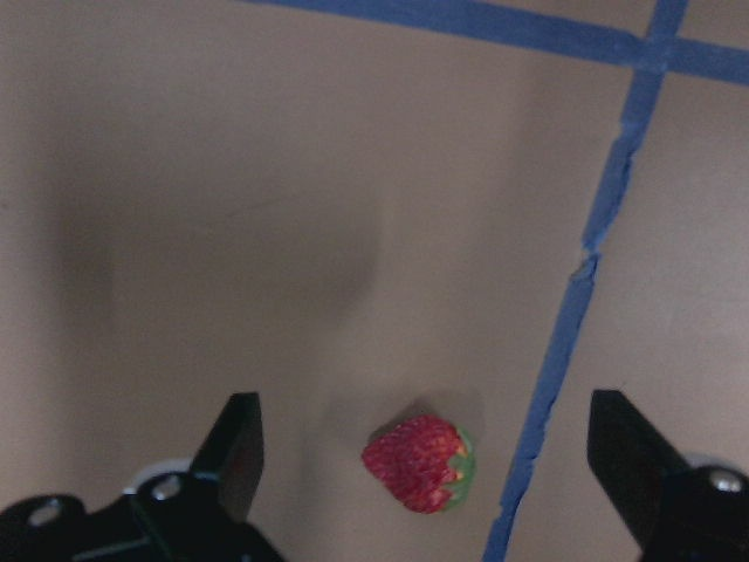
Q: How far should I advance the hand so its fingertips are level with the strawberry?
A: roughly 0.5 inches
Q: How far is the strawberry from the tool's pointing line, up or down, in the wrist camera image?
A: down 0.9 inches
